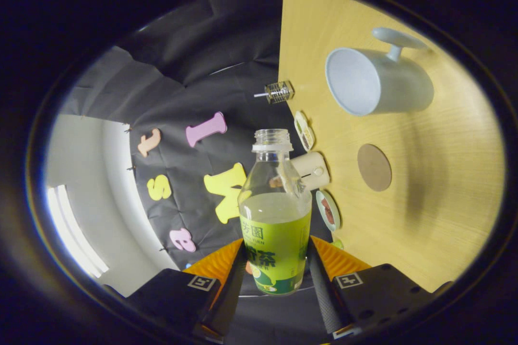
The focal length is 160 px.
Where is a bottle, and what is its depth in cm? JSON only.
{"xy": [274, 199], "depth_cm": 10.5}
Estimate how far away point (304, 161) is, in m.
0.476
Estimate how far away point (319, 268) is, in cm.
8.4
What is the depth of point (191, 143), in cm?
85.6
